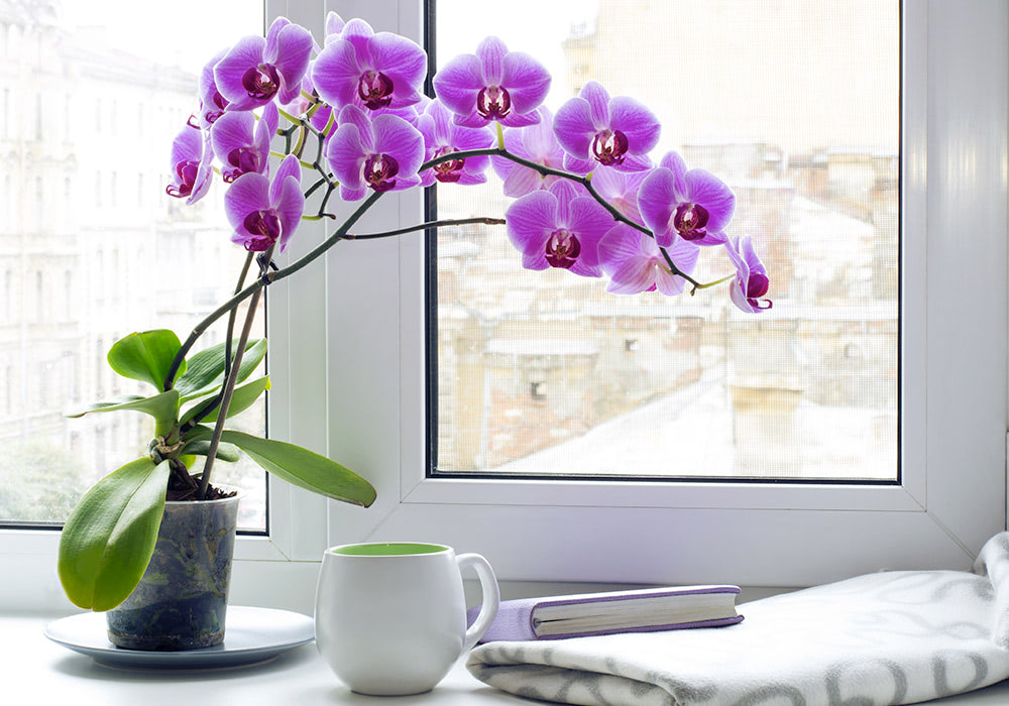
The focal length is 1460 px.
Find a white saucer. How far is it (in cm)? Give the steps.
Pixel: (235, 648)
Opposite edges: (45, 635), (314, 635)
Size in pixels = 314 - 45 = 269 px
True size ≈ 19.4 cm
Distance = focal length · true size / size in pixels = 1460 · 19.4 / 269 = 105.3 cm
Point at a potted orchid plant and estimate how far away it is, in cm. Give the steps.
Pixel: (361, 159)
Opposite edges: (59, 563), (598, 84)
Size in pixels = √((598 - 59)² + (563 - 84)²) = 721 px
True size ≈ 47.9 cm
Distance = focal length · true size / size in pixels = 1460 · 47.9 / 721 = 97.0 cm
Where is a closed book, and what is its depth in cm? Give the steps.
Pixel: (611, 613)
Opposite edges: (470, 623), (735, 603)
Size in pixels = √((735 - 470)² + (623 - 603)²) = 266 px
True size ≈ 18.8 cm
Distance = focal length · true size / size in pixels = 1460 · 18.8 / 266 = 103.2 cm
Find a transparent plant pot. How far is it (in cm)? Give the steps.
Pixel: (183, 580)
Opposite edges: (148, 649), (229, 487)
Size in pixels = √((229 - 148)² + (649 - 487)²) = 181 px
True size ≈ 12.7 cm
Distance = focal length · true size / size in pixels = 1460 · 12.7 / 181 = 102.4 cm
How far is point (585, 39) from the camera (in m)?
1.231
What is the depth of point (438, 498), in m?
1.208
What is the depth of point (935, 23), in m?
1.168
